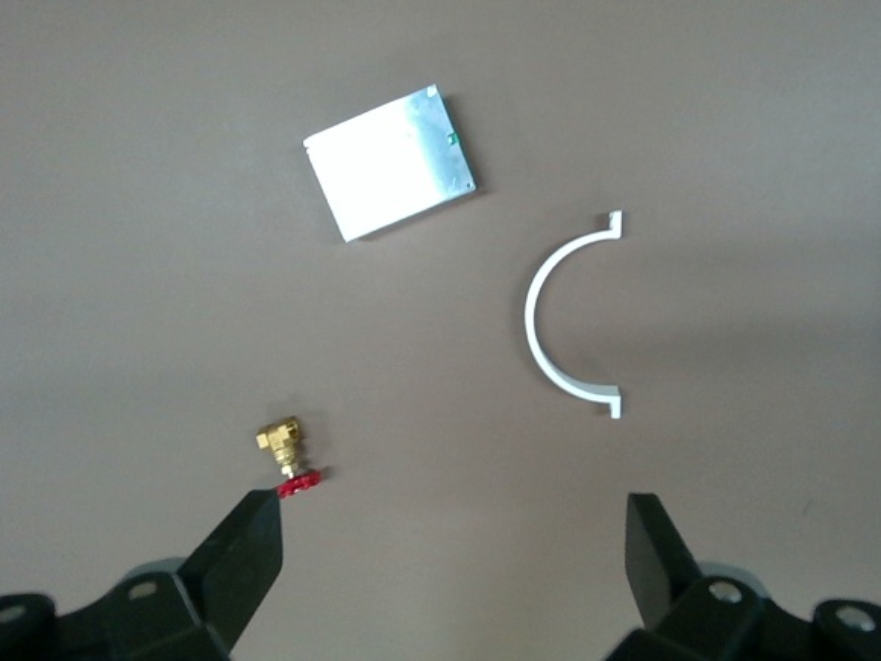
Query: Estimate the straight-line distance from the gripper tips to the silver plate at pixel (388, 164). Give it in inches.
Result: 16.5 inches
